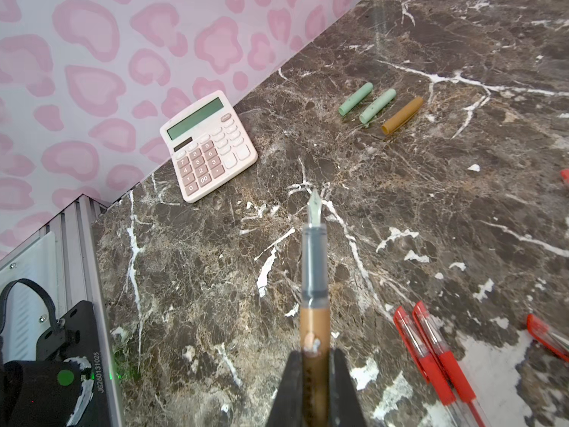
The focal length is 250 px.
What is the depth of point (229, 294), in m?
0.277
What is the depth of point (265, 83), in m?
0.457
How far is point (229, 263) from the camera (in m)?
0.295
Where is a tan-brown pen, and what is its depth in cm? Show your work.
Position in the image: (316, 303)
Endpoints: (300, 308), (329, 308)
Apparent span = 329 - 300 = 29 px
True span: about 1.0 cm
Distance = focal length * true span / apparent span = 250 * 1.0 / 29 = 8.6 cm
